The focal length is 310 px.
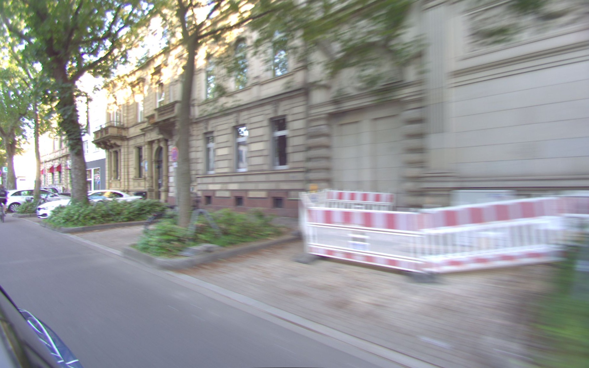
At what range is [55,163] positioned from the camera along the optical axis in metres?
36.9

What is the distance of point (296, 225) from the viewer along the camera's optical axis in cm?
997

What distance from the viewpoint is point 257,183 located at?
13392 millimetres

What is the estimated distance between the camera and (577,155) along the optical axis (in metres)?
6.63

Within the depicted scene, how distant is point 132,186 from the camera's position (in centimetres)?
2238

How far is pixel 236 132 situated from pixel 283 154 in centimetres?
399

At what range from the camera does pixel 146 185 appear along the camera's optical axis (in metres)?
20.1

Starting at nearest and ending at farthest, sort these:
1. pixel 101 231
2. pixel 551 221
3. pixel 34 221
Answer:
pixel 551 221 → pixel 101 231 → pixel 34 221

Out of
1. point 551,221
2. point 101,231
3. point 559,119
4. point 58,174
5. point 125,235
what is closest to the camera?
point 551,221

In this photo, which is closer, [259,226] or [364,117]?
[259,226]

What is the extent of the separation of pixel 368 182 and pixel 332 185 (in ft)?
4.63

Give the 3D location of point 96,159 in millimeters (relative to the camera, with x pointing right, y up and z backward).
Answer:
(-17457, 2072, -27639)

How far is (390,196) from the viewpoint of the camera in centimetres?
956

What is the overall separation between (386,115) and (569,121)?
4.37 meters

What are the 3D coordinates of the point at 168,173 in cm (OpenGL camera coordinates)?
(-738, 58, -1865)

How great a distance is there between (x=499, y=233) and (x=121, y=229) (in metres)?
11.0

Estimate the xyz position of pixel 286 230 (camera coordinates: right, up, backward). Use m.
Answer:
(-0.09, -1.30, -8.61)

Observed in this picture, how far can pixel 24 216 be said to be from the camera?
655 inches

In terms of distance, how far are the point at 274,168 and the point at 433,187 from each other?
6.60 metres

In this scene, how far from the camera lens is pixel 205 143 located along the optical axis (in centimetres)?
1643

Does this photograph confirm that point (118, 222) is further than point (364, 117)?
Yes

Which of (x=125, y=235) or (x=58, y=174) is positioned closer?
(x=125, y=235)

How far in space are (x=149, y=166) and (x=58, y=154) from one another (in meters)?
24.3
